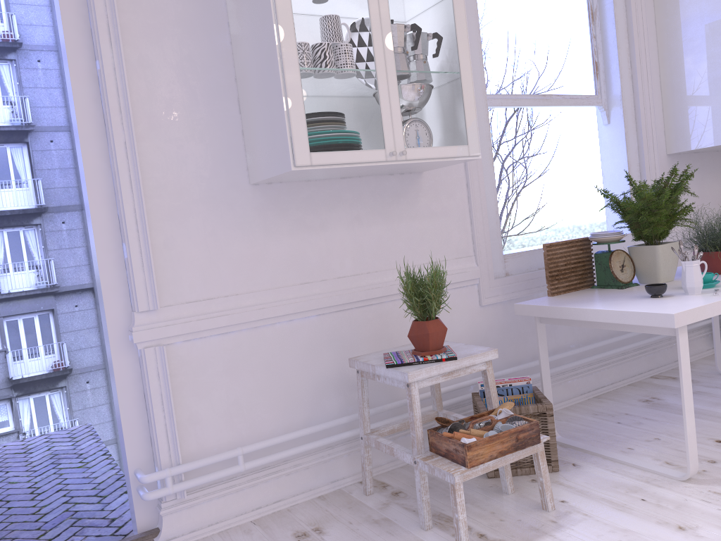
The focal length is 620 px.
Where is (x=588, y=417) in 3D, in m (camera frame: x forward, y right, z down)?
(2.97, 1.09, 0.70)

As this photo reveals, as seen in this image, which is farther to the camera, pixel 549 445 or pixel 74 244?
pixel 74 244

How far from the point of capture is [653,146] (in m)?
3.62

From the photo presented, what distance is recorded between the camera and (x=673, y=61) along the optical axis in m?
3.59

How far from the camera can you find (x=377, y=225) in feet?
8.75

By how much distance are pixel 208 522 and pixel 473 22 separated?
2.48 metres

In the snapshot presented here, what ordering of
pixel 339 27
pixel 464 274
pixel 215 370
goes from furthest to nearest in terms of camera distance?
1. pixel 464 274
2. pixel 215 370
3. pixel 339 27

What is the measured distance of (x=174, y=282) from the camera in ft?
7.33

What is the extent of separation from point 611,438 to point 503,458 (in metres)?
0.92

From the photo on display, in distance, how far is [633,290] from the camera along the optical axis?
8.73ft

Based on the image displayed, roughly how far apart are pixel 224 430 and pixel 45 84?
13.0 feet

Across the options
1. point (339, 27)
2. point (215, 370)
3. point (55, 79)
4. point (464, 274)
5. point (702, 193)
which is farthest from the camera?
point (55, 79)

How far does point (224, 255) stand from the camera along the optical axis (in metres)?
2.33

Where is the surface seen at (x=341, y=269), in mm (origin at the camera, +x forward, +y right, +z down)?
(2581, -77, -4)

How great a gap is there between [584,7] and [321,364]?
8.44 ft

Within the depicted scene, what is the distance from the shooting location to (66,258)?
5092 mm

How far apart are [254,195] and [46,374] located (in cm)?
356

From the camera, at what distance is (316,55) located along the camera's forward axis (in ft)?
6.82

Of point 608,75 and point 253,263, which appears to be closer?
point 253,263

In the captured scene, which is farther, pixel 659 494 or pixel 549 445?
pixel 549 445

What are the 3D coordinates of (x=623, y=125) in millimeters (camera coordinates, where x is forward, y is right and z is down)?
(3562, 1500, -829)

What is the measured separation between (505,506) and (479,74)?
1.95 meters

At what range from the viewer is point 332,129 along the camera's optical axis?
2.11 metres
